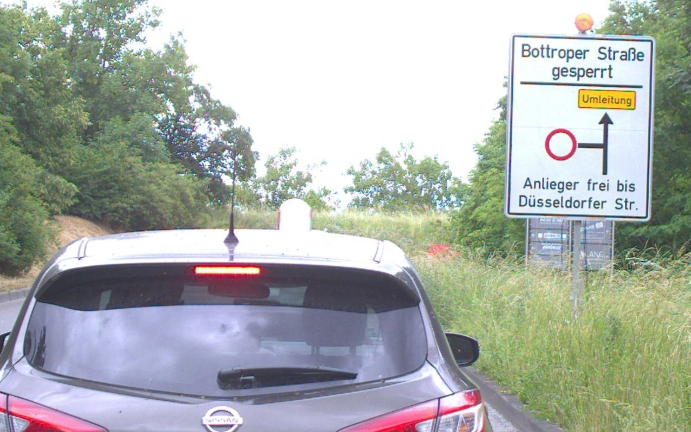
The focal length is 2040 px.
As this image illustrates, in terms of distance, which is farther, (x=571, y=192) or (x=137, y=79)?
(x=137, y=79)

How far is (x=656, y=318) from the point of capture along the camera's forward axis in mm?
14521

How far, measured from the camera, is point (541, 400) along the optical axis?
16737 mm

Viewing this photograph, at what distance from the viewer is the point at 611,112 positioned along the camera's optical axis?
22.2 m

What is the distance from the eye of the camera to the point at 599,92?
22.3 m

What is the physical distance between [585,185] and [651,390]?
379 inches

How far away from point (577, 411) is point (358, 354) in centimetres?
846

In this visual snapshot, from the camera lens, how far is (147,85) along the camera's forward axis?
76.9 metres

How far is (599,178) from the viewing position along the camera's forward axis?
72.7 ft

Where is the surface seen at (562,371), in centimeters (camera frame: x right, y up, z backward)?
(161, -115, -1513)

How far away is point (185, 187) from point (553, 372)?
2275 inches

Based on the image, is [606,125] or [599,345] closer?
[599,345]

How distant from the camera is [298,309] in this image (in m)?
5.99

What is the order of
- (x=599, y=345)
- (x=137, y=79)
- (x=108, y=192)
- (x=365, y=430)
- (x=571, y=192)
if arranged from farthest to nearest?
(x=137, y=79), (x=108, y=192), (x=571, y=192), (x=599, y=345), (x=365, y=430)

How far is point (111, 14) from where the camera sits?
77.0 metres

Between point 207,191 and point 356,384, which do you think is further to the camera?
point 207,191

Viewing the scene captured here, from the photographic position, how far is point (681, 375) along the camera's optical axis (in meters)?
12.2

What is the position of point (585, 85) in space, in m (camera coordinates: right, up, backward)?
(2.61, 1.40, -22.21)

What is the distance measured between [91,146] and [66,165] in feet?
33.5

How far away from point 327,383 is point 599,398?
27.8 ft

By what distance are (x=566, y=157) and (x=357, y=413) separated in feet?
54.2

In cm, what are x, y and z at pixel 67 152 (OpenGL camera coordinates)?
(-810, 183, -5953)

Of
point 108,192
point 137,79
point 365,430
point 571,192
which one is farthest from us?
point 137,79
